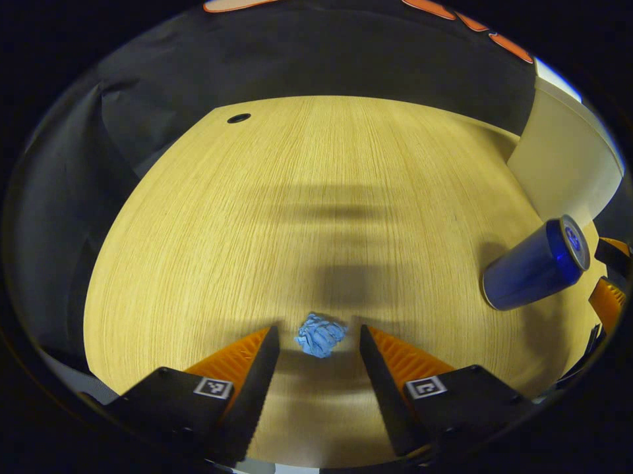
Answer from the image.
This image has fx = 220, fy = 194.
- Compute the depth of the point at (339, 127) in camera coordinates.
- 0.309 meters
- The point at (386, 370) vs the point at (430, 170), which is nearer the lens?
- the point at (386, 370)
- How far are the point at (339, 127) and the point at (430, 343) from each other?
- 0.358 meters
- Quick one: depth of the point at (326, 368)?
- 0.130 meters
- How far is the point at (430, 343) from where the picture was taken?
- 0.133 meters
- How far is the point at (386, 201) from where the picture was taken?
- 0.214 meters
